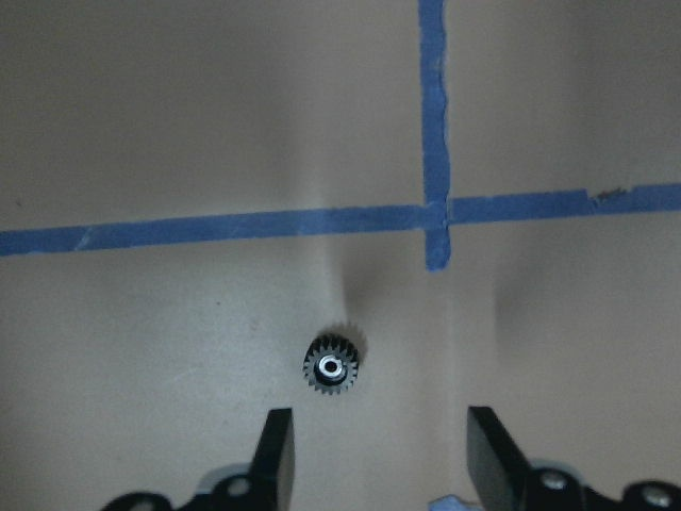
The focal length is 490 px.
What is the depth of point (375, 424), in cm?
20.8
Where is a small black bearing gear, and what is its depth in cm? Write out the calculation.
Position in the image: (332, 357)
Edges: (330, 333), (330, 393)
Span in the image = 393 - 333 = 60 px
Physical span ≈ 2.3 cm
Depth = focal length × physical span / span in the image = 490 × 2.3 / 60 = 18.8 cm
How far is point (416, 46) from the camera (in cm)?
17.4
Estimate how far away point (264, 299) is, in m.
0.199
